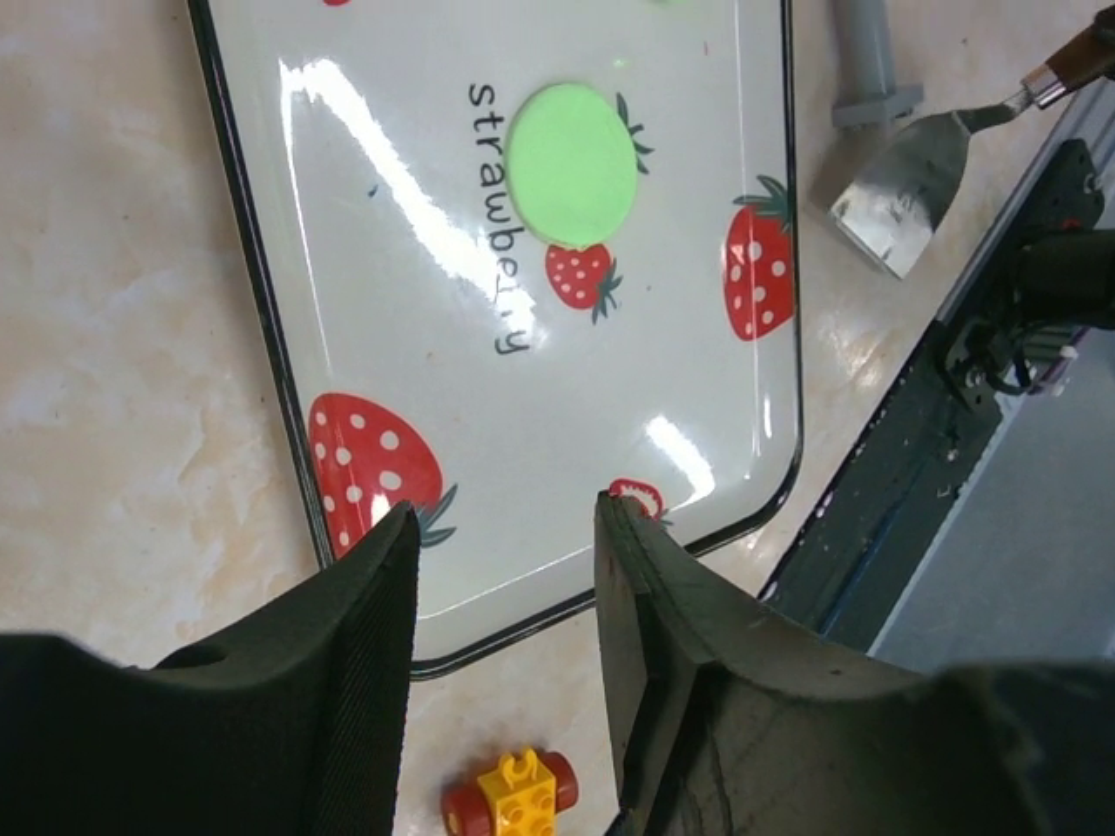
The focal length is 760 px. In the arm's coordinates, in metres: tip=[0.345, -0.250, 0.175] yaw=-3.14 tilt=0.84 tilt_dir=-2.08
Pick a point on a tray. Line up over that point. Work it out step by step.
Tray: at (497, 396)
Going straight down, the gripper lands at: (319, 412)
Offset right in the picture: about 0.079 m
Offset up in the picture: about 0.001 m
Picture right, in the arm's axes = (cos(yaw), sin(yaw)) = (cos(-3.14), sin(-3.14)) = (-1.000, -0.002)
Picture up, in the arm's axes = (-sin(yaw), cos(yaw)) = (0.002, -1.000)
Move = offset right * picture right + offset up * picture up = 0.079 * (-1.000, -0.002) + 0.001 * (0.002, -1.000) = (-0.079, -0.001) m
Goal = tip + move = (0.345, -0.250) + (-0.079, -0.001) = (0.266, -0.251) m
Length of the move = sqrt((-0.079)^2 + (-0.001)^2) = 0.079 m
Lined up already (within 0.02 m)? 0.079 >= 0.02, so no
